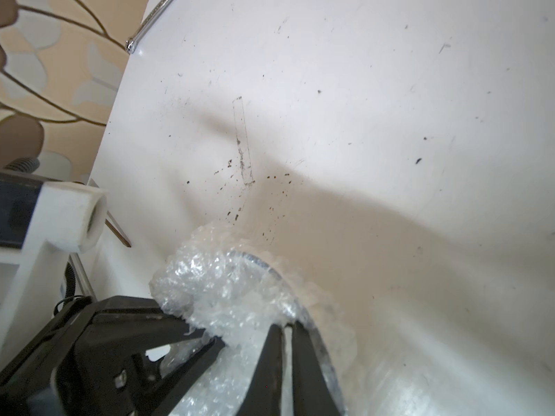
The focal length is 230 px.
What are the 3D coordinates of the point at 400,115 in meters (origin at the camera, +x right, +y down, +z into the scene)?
(0.074, -0.051, 0.138)

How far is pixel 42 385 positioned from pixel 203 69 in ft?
0.850

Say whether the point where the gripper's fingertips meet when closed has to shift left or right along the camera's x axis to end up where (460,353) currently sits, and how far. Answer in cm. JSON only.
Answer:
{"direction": "right", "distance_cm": 8.8}

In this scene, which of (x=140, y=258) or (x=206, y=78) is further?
(x=140, y=258)

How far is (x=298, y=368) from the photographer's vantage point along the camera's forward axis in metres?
0.071

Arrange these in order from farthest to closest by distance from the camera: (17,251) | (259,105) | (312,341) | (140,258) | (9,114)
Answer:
(9,114)
(140,258)
(259,105)
(17,251)
(312,341)

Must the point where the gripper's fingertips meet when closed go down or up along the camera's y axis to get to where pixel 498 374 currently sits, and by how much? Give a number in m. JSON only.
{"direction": "down", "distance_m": 0.022}

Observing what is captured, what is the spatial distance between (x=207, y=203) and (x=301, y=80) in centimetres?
13.0

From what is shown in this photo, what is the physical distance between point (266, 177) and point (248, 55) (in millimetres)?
114

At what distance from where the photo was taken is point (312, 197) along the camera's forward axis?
163mm

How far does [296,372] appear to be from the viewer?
71mm

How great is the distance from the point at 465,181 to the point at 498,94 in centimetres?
4.3

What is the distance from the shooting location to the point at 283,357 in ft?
0.275

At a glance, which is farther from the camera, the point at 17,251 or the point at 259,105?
the point at 259,105

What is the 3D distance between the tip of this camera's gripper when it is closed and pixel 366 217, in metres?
0.083

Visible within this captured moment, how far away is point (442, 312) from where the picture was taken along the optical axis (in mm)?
119

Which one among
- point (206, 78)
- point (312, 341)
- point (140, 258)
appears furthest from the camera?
point (140, 258)

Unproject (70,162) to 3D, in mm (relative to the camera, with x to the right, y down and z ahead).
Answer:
(-414, -85, 472)

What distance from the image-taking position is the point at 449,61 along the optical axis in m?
0.128

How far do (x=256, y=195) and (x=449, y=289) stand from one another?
0.137m

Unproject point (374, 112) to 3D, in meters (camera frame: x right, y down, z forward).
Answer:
(0.062, -0.057, 0.146)

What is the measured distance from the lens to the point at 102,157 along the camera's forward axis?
0.373m

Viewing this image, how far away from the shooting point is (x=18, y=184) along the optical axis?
112mm

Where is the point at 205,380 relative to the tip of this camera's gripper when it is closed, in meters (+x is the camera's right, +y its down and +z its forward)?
(-0.047, 0.050, 0.051)

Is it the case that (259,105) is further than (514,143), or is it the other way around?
(259,105)

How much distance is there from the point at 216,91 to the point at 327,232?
17.7 cm

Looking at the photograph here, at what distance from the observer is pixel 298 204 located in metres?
0.169
